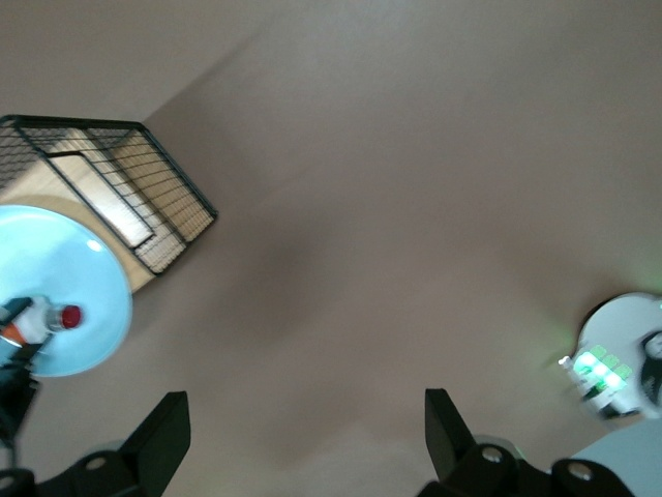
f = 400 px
1. Which sits closer to the camera, the point at [73, 272] or the spot at pixel [419, 343], in this frame? Return JSON.
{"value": "point at [73, 272]"}
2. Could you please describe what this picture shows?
A dark gripper is above a plain greyish-brown surface, with a wire basket and a round light-blue item holding a small red-capped object on the left, and a round pale device with glowing green lights on the right.
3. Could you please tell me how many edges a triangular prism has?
Nine edges
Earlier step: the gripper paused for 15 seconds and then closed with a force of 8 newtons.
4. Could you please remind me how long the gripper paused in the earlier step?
15 seconds
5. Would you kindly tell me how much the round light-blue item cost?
I can't tell its price from a photo.
6. How far apart are the spot at pixel [552, 161] and the point at [73, 272] in real space, point to point? (in millimetres) Return JSON.
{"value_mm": 620}
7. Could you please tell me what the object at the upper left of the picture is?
It is a black wire basket.
